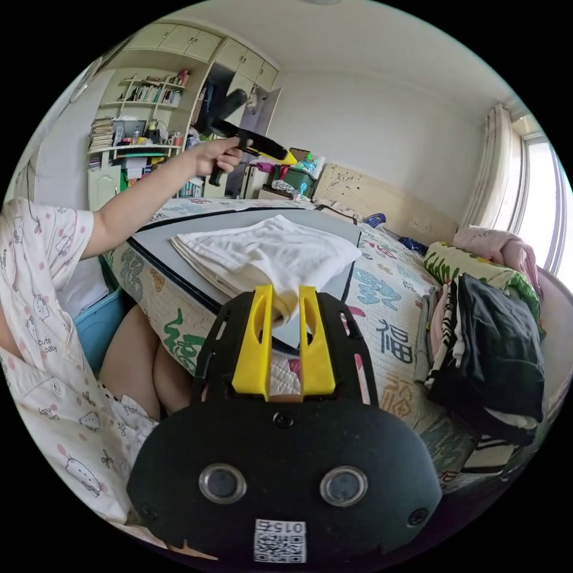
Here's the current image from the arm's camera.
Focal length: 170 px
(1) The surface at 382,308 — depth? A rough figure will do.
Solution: About 19 inches.
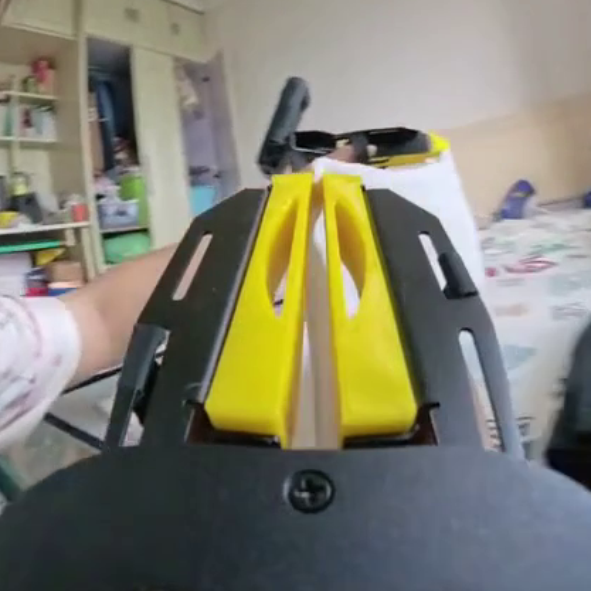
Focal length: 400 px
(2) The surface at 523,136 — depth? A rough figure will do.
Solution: About 110 inches.
